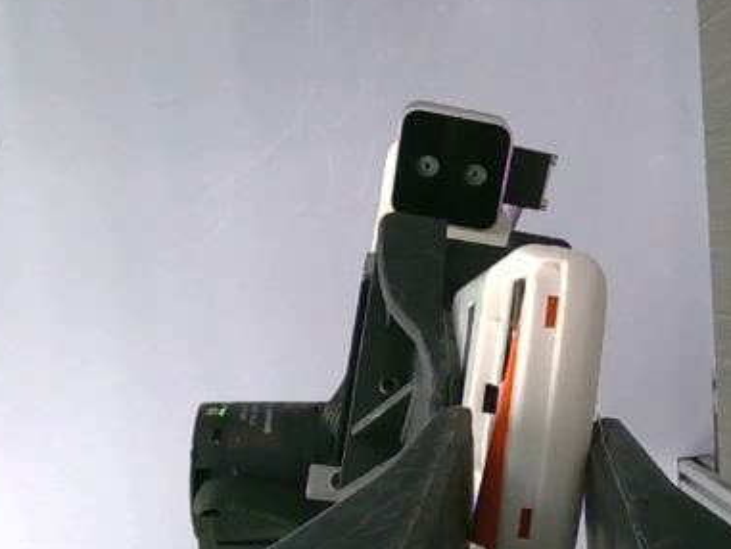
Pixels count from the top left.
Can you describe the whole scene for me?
A pair of dark gripper fingers reaches in from the bottom of the view, around a white, rounded object with orange-red markings. Beyond it is a black and white mechanical device that looks like another robot gripper, with a dark cylindrical part at the lower left. The background is mostly a plain, pale surface with a grey strip along the right edge.
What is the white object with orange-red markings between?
The dark gripper fingers
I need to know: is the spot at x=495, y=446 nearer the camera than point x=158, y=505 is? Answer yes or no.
yes
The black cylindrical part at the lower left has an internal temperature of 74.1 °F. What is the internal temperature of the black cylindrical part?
The internal temperature of the black cylindrical part is 74.1 °F.
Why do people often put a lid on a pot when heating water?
A lid keeps the heat in, so the water boils sooner.
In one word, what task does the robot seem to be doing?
Handover
